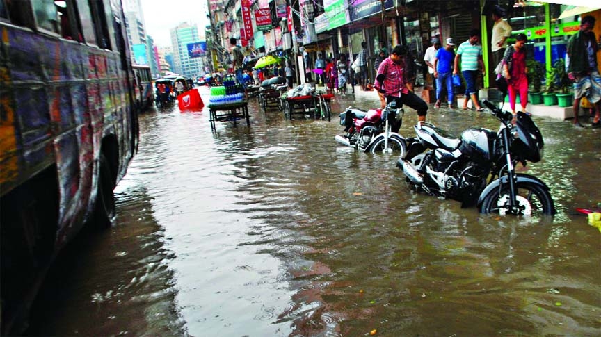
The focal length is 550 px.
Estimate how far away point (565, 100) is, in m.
11.14
